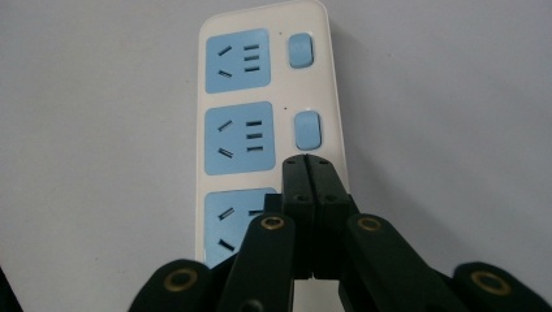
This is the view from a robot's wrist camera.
What is the true 3D distance from the switch at (307, 118) to the power strip at (268, 120)? In centimetres, please.
~1.8 cm
How wide is the switch at (307, 118), for grasping purposes? In centimetres, please.
~1.1 cm
Compute the depth of the switch at (307, 118) in camera coordinates. In centimetres, please.
~13.0 cm
In the real world, how long is the switch at (307, 118)? In centimetres, please.
~1.8 cm
